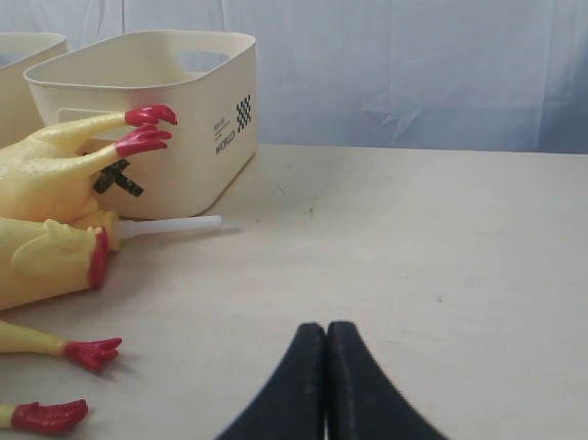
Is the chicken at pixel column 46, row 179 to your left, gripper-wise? Yes.
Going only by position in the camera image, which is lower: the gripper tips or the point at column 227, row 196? In the camera image, the gripper tips appear lower than the point at column 227, row 196.
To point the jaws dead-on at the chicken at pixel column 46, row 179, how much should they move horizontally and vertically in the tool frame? Aligning the claw with the chicken at pixel column 46, row 179 in the gripper's own frame takes 8.7 in left and 1.5 in down.
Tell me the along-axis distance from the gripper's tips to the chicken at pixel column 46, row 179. The chicken at pixel column 46, row 179 lies ahead of the gripper tips, along the gripper axis, by 11.8 in.
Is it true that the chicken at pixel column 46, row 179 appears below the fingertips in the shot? No.
